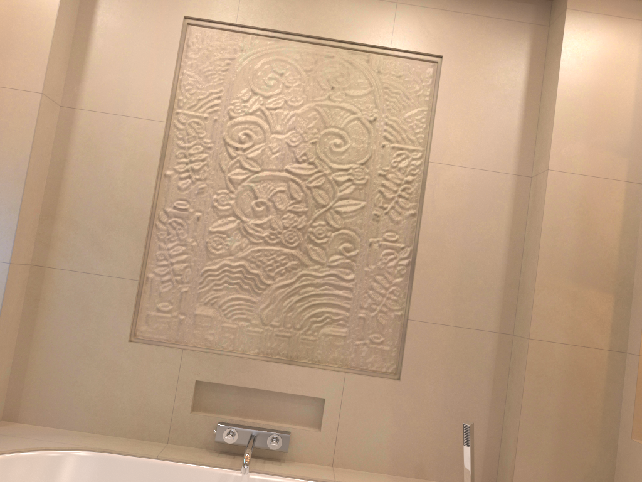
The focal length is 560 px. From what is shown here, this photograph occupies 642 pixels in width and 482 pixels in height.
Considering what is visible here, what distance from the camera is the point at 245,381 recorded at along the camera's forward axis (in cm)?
216

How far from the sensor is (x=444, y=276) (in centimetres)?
221

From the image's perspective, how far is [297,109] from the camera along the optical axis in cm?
228

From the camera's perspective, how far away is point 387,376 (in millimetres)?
2192

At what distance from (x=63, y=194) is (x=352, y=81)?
4.09ft

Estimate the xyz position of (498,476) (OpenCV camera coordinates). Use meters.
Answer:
(0.69, 0.91, 2.15)

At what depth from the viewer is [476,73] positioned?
2.28m

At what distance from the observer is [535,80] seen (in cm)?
229

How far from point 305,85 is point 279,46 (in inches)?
7.6

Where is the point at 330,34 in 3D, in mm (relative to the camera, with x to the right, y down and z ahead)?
(37, -846, 2278)

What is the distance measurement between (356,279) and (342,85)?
0.80 meters

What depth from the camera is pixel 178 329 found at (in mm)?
2192

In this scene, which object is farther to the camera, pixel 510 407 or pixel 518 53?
pixel 518 53

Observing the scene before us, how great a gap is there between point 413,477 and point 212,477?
0.77 meters

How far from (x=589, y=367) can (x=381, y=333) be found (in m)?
0.77

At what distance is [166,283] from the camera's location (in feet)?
7.24

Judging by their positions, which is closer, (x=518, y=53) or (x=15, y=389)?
(x=15, y=389)

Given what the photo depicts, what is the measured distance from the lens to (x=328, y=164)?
2.26 meters

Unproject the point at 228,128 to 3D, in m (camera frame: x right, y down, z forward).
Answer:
(-0.38, -0.46, 2.26)

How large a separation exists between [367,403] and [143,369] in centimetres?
88

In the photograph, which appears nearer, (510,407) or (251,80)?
(510,407)
